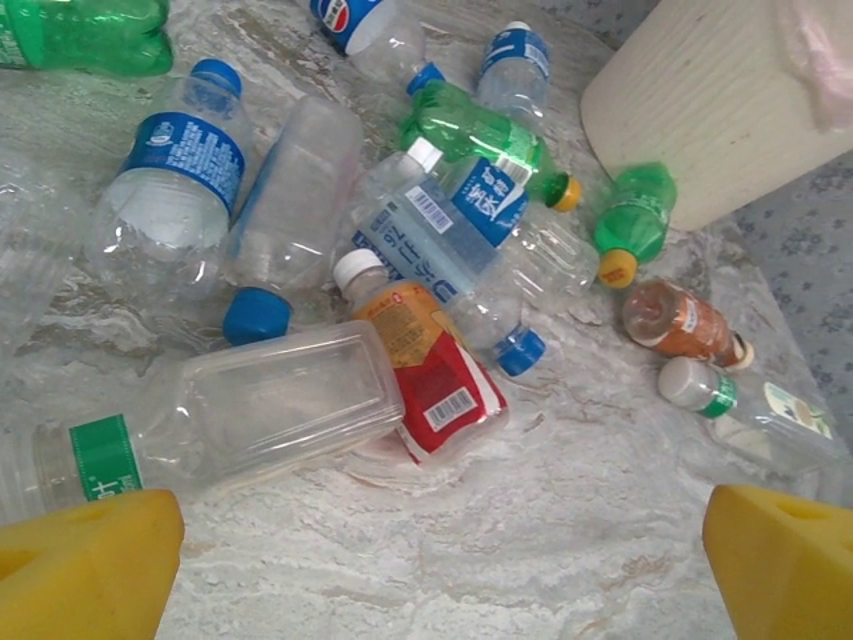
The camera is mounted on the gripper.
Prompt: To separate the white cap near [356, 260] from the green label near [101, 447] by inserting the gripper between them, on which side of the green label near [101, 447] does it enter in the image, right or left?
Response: right

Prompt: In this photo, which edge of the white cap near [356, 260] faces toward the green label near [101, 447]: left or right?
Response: left

